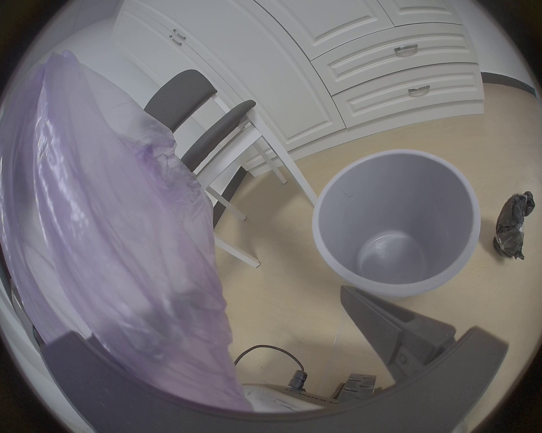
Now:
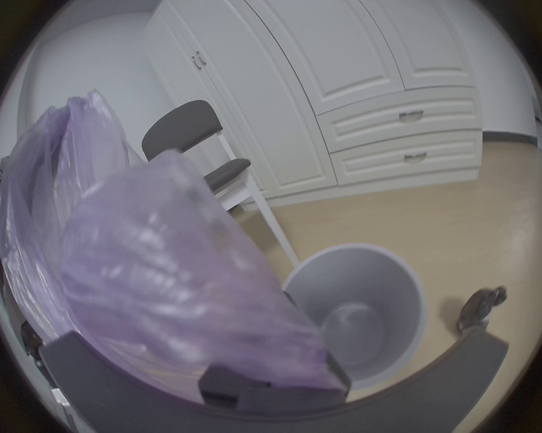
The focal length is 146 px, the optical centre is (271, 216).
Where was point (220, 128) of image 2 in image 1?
[214, 91]
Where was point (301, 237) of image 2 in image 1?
[318, 185]
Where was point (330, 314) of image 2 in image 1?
[366, 248]
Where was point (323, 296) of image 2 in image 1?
[357, 224]
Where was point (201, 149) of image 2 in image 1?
[198, 124]
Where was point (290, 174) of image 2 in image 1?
[295, 125]
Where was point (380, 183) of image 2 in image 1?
[389, 120]
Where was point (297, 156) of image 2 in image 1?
[299, 106]
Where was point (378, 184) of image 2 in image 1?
[388, 121]
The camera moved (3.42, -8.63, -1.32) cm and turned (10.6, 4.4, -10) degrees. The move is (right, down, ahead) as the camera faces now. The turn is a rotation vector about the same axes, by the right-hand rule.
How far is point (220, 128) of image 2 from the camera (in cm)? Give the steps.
Same point in image 1: (214, 91)
Lens distortion: too large to triangulate
Estimated depth ≈ 58.8 cm
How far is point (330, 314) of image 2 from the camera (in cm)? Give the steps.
Same point in image 1: (366, 248)
Lens distortion: too large to triangulate
Estimated depth ≈ 33.9 cm
